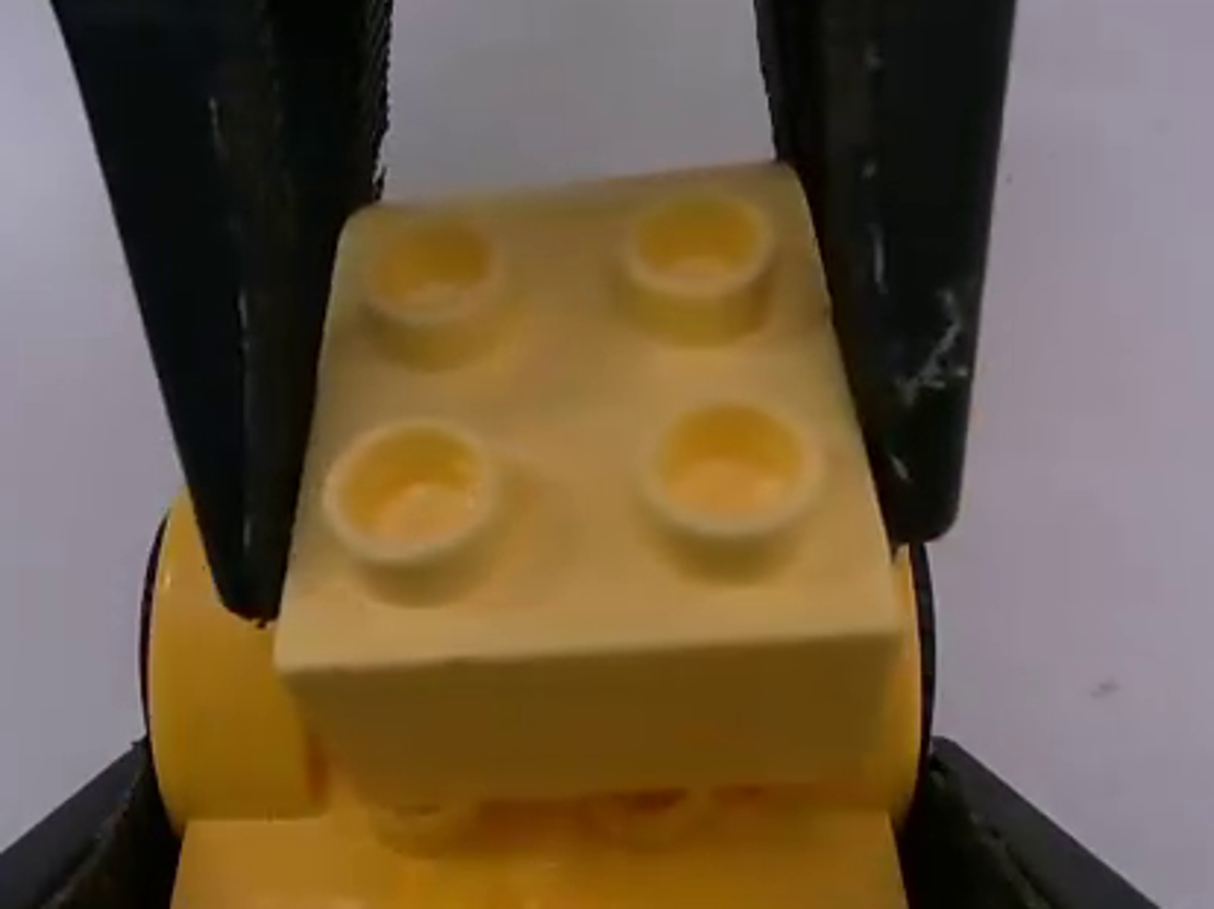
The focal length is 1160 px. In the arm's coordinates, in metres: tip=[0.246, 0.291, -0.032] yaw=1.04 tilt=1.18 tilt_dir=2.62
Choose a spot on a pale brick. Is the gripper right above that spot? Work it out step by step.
Pale brick: pixel (576, 467)
Spot straight below the gripper: (545, 813)
Error right in the picture ≈ 0.003 m
Error up in the picture ≈ 0.004 m
Picture right, in the arm's axes = (cos(yaw), sin(yaw)) = (cos(1.04), sin(1.04)) = (0.506, 0.862)
Picture up, in the arm's axes = (-sin(yaw), cos(yaw)) = (-0.862, 0.506)
Move = error right · picture right + error up · picture up = 0.003 · (0.506, 0.862) + 0.004 · (-0.862, 0.506) = (-0.002, 0.005) m
Goal = tip + move = (0.246, 0.291) + (-0.002, 0.005) = (0.244, 0.296) m
Distance to move = √((-0.002)² + 0.005²) = 0.005 m
Lined up (within 0.02 m)? 0.005 < 0.02, so yes
